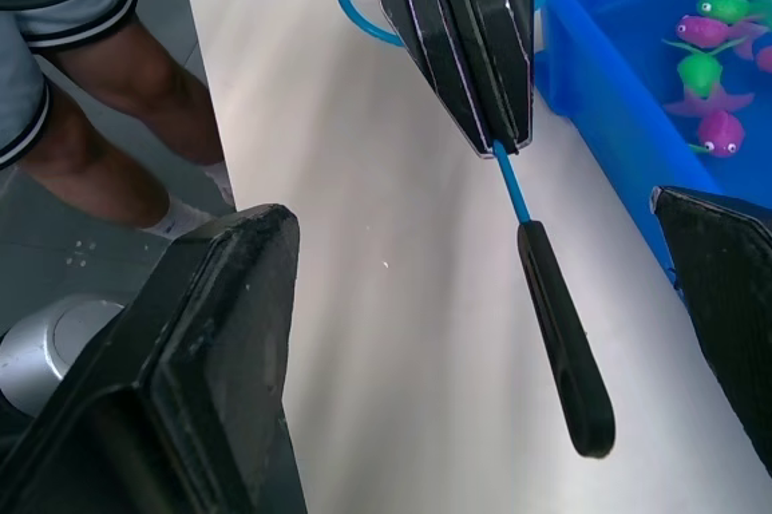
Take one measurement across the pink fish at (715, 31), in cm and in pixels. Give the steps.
Real size ≈ 3.5 cm
Opposite edges: (678, 23), (754, 41)
Size in pixels = sqrt((754 - 678)^2 + (41 - 23)^2) = 78 px
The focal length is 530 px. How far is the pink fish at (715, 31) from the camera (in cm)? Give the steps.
Distance from the camera = focal length * real size / size in pixels = 530 * 3.5 / 78 = 23.8 cm
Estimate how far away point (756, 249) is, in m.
0.069
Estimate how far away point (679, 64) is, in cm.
23.8
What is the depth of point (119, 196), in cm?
83.0
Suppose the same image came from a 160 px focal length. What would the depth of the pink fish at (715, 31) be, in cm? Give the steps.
Distance from the camera = focal length * real size / size in pixels = 160 * 3.5 / 78 = 7.2 cm
